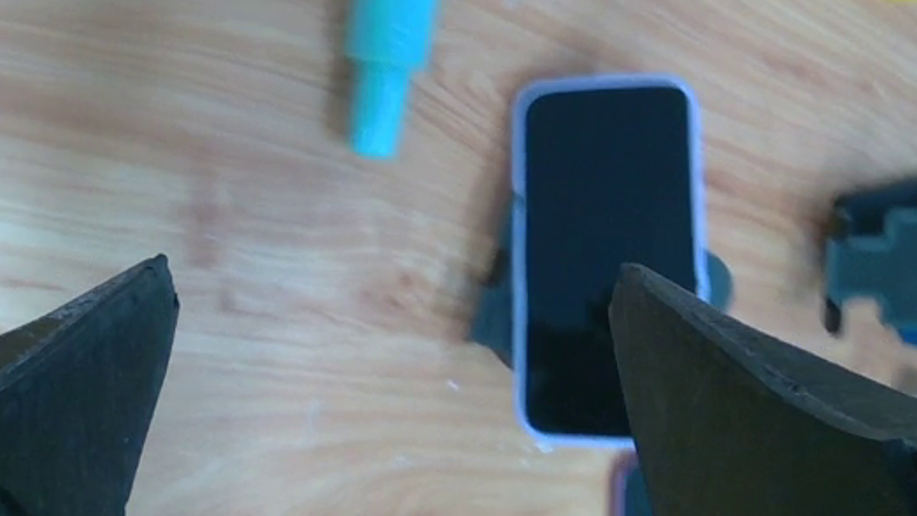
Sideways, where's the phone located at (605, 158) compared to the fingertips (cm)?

It's 8.7 cm right.

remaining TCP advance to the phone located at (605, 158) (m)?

Close to 0.128 m.

